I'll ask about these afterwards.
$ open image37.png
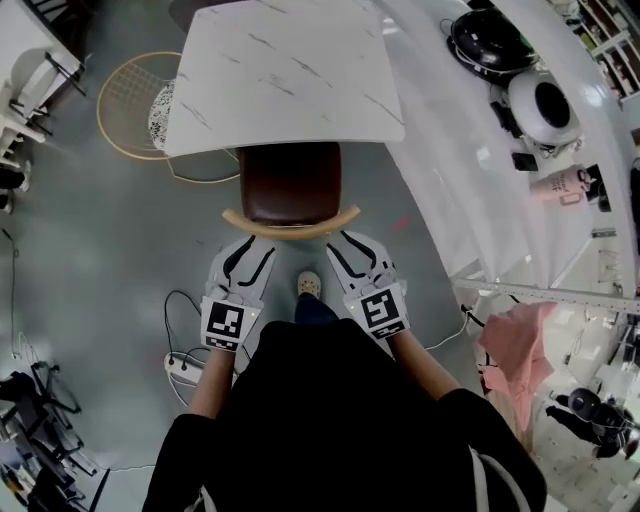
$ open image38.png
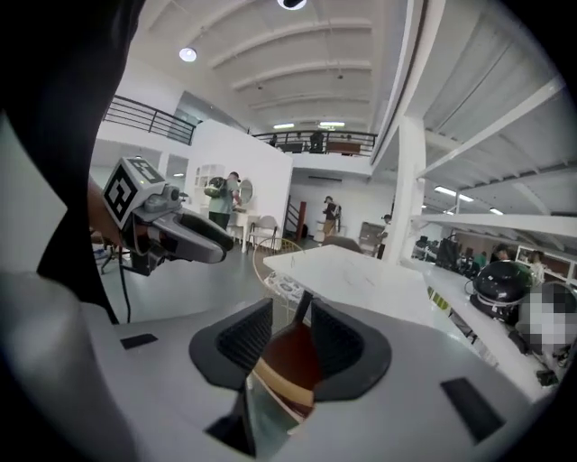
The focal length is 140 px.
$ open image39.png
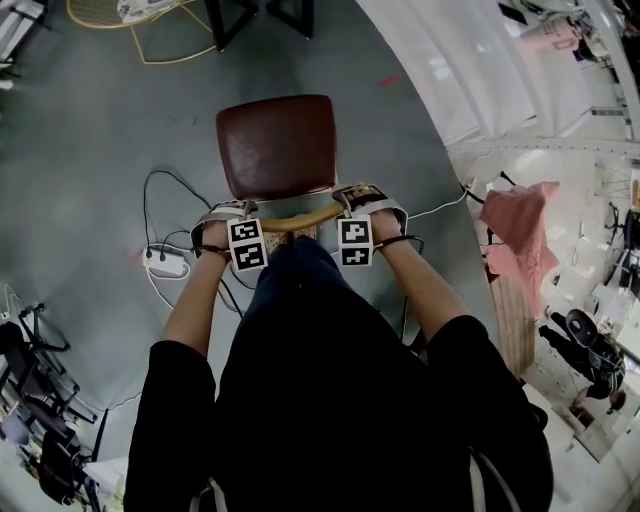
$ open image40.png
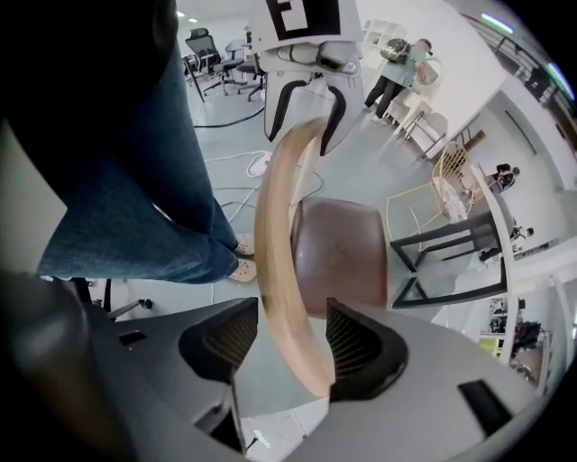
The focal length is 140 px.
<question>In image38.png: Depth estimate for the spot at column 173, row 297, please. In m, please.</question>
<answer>Looking through the camera, the spot at column 173, row 297 is about 1.04 m away.</answer>
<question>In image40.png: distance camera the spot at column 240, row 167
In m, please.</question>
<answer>By my estimate, the spot at column 240, row 167 is 0.93 m from the camera.</answer>
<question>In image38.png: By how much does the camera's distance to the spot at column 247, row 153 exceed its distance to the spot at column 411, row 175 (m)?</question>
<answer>The camera's distance to the spot at column 247, row 153 is greater than its distance to the spot at column 411, row 175 by 1.75 m.</answer>
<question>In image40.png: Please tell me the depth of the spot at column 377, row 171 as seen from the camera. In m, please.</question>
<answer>The estimated depth of the spot at column 377, row 171 from the camera is 1.18 m.</answer>
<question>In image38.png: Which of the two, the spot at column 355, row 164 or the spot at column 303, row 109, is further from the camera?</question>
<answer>Of the spot at column 355, row 164 and the spot at column 303, row 109, the more remote from the camera is the spot at column 303, row 109.</answer>
